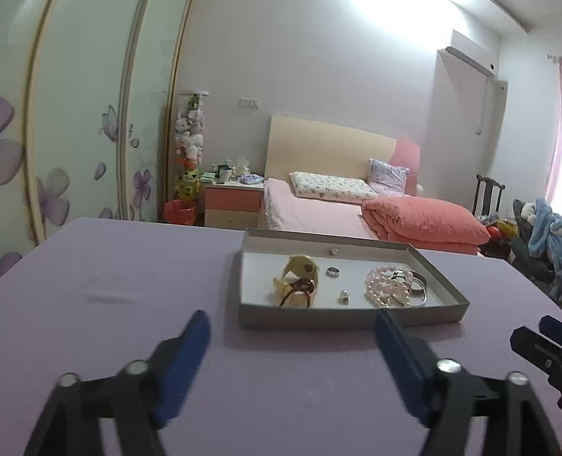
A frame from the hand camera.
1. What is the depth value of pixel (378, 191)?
About 213 cm
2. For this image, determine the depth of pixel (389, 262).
About 48 cm
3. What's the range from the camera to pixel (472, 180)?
About 253 cm
